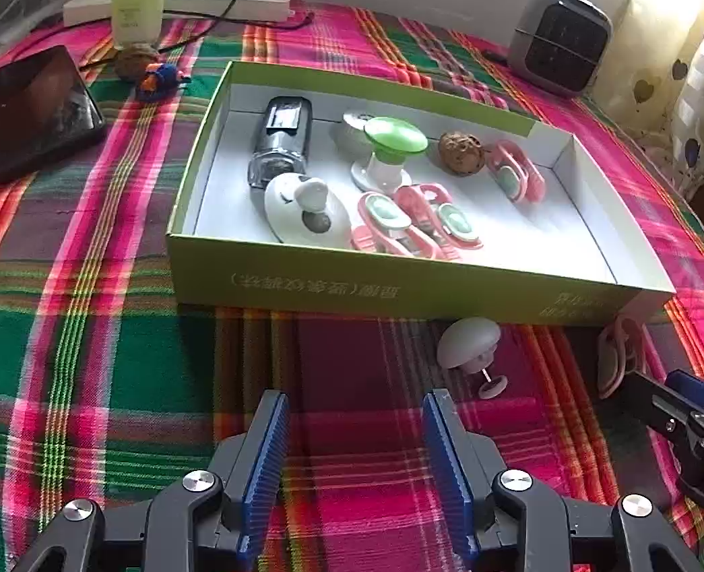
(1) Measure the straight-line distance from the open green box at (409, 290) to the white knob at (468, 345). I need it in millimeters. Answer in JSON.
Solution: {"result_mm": 30}
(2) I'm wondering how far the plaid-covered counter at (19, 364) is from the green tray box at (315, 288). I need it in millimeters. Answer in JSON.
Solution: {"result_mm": 117}
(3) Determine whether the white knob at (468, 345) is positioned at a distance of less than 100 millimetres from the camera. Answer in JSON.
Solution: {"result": false}
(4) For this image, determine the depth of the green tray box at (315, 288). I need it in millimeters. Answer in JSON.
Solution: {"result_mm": 144}
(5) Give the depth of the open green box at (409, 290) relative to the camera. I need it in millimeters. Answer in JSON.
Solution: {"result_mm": 149}
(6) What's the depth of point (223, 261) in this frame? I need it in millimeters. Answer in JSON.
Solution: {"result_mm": 130}
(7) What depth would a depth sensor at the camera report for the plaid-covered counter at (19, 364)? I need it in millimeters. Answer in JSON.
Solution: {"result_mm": 115}
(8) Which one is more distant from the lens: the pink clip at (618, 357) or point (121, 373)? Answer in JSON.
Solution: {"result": "pink clip at (618, 357)"}
